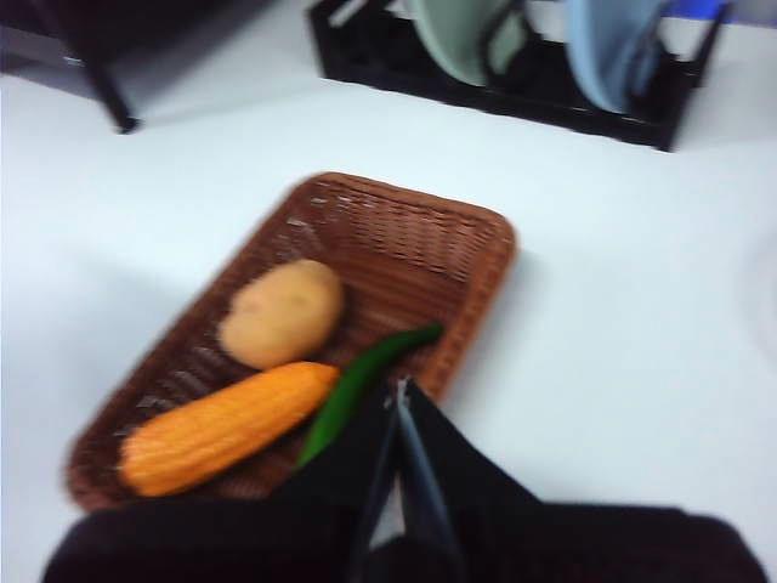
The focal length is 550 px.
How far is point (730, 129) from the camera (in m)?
0.52
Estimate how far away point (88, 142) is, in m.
0.65
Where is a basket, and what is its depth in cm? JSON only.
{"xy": [419, 258], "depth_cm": 44.6}
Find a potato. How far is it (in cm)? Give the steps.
Pixel: (284, 315)
Endpoints: (226, 351), (339, 280)
Apparent size = √((339 - 226)² + (351 - 280)²) = 133 px
Physical size ≈ 9.2 cm
Depth = focal length × physical size / apparent size = 550 × 9.2 / 133 = 38.0 cm
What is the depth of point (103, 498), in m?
0.32
